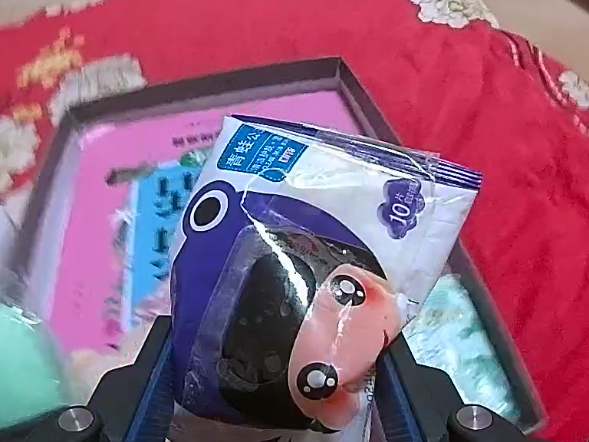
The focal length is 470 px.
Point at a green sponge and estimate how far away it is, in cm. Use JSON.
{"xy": [17, 377], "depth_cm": 12.9}
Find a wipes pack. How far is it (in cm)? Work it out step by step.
Pixel: (315, 242)
Endpoints: (170, 281), (381, 351)
Apparent size = sqrt((381 - 170)**2 + (351 - 281)**2) = 222 px
Actual size ~ 5.3 cm
Distance = focal length * actual size / apparent size = 470 * 5.3 / 222 = 11.2 cm
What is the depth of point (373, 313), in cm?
10.4
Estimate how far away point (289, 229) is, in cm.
11.4
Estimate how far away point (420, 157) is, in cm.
12.8
